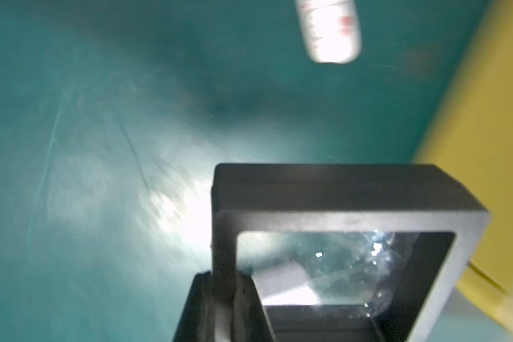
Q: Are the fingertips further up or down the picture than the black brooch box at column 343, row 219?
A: In the picture, the fingertips appear further down.
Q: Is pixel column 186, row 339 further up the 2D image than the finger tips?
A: No.
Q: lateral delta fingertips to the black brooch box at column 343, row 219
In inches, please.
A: Maybe 1.2 inches to the right.
